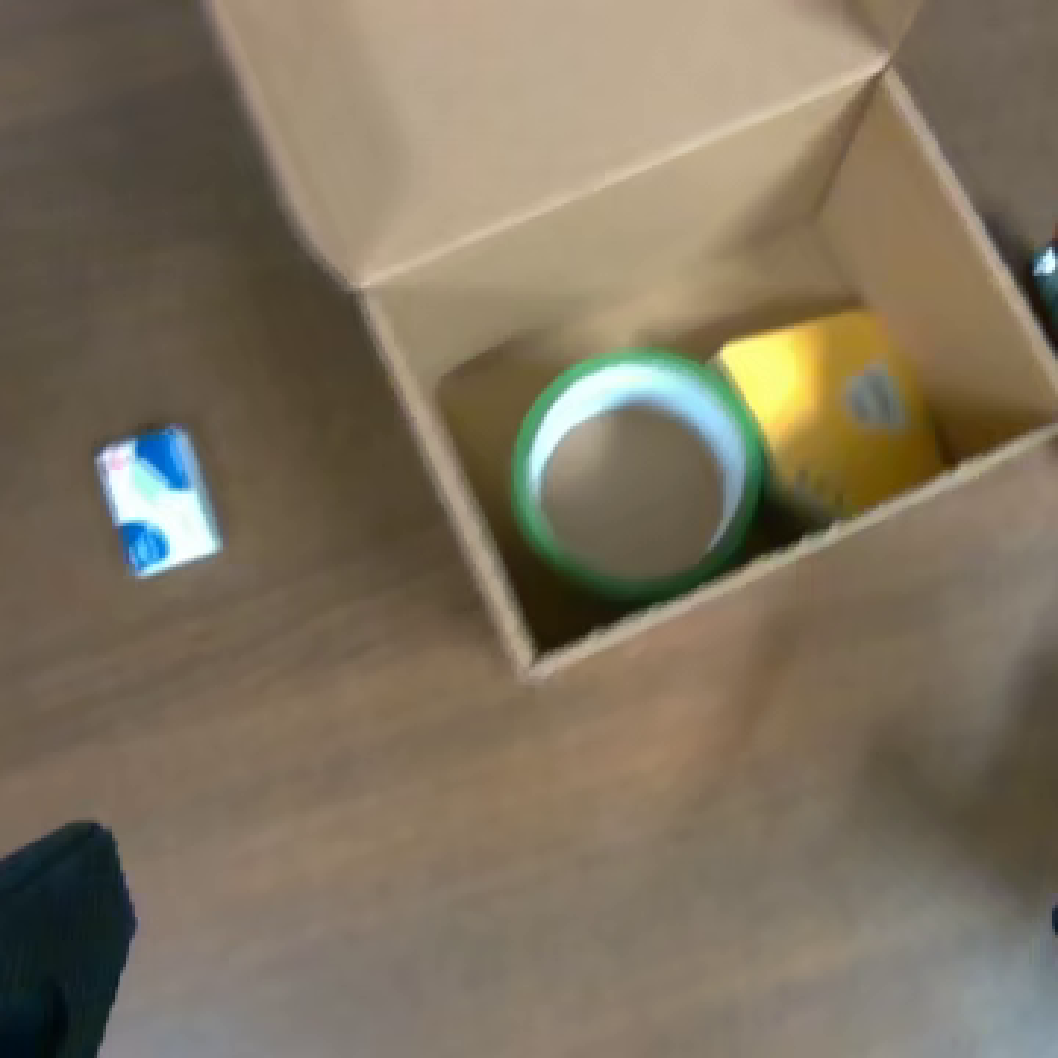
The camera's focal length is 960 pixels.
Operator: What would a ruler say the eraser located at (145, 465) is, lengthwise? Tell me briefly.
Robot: Looks like 5.5cm.
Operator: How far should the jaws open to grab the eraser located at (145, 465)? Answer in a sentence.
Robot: It measures about 3.6cm.
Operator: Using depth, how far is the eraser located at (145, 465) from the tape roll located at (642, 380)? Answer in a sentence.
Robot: The distance is about 20.0cm.
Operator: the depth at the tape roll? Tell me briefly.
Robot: About 36.4cm.
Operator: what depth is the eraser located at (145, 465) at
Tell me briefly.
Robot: Somewhere near 37.9cm.
